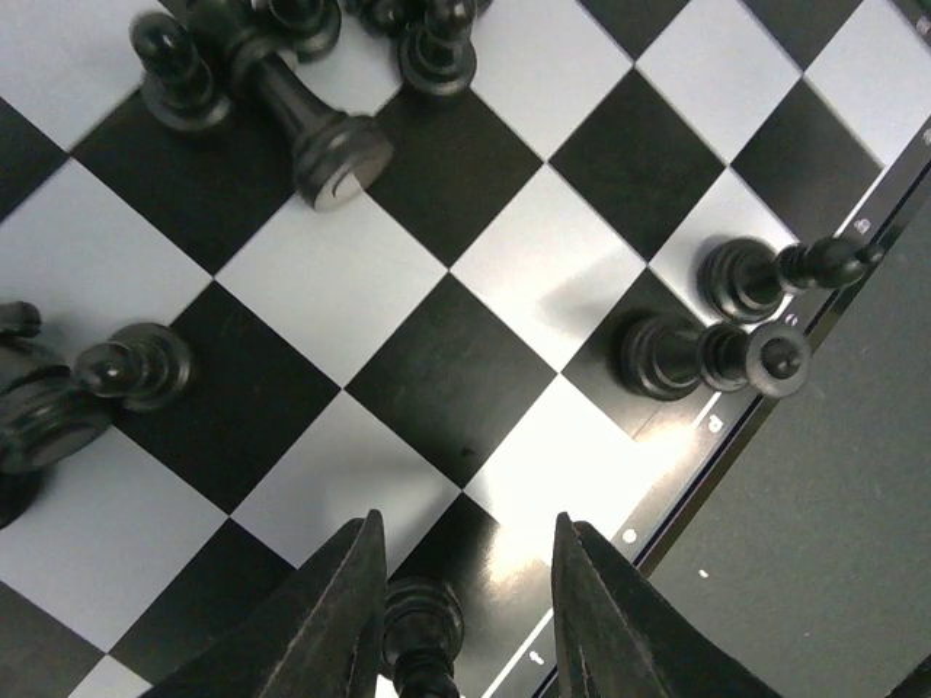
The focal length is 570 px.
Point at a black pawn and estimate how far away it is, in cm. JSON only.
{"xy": [143, 367], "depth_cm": 9.0}
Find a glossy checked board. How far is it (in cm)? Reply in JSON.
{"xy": [402, 348], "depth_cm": 11.3}
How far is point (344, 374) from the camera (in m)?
0.110
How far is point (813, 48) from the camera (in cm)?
13.6
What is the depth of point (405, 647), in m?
0.107
